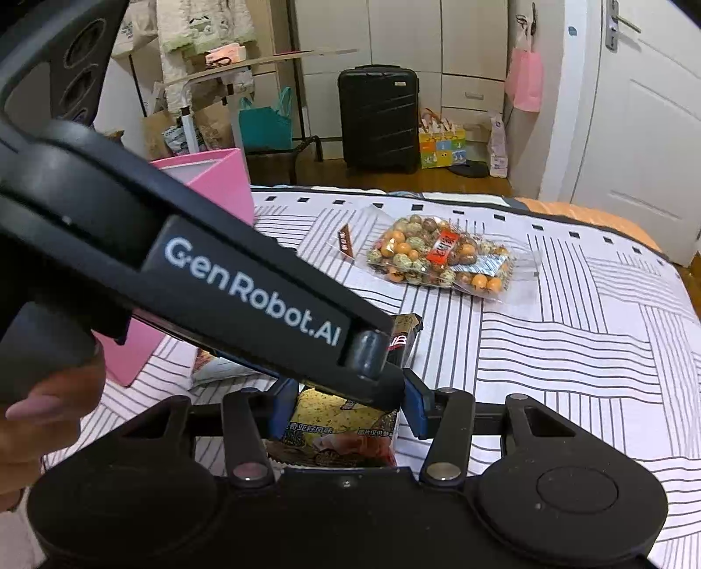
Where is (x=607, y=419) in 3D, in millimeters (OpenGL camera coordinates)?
(203, -91, -182)

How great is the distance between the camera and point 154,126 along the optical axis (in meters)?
1.350

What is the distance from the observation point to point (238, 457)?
0.196 ft

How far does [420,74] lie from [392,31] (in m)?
0.269

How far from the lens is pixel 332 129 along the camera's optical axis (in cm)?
154.5

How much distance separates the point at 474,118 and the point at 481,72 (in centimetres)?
26.8

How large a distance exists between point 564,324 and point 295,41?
1.604 m

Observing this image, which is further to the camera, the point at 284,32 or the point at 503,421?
the point at 284,32

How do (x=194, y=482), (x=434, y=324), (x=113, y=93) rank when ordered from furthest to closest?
(x=113, y=93) > (x=434, y=324) > (x=194, y=482)

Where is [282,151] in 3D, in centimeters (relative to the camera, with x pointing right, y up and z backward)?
(-31.2, 73.0, -142.4)

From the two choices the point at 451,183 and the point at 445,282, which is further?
the point at 451,183

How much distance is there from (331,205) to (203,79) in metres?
0.751

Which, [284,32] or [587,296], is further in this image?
[284,32]

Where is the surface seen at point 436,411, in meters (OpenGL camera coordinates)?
(0.028, -0.035, -0.098)

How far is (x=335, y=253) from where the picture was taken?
1.171ft

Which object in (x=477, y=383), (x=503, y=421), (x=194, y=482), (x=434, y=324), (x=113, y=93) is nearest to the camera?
(x=194, y=482)

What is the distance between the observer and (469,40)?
1.122 m

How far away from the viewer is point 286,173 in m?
1.419

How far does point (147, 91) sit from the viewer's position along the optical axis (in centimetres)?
131.9

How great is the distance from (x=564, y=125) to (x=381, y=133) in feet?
2.696

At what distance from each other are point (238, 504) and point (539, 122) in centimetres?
141.6

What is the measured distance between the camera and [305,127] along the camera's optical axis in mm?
1492

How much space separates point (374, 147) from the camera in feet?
4.659
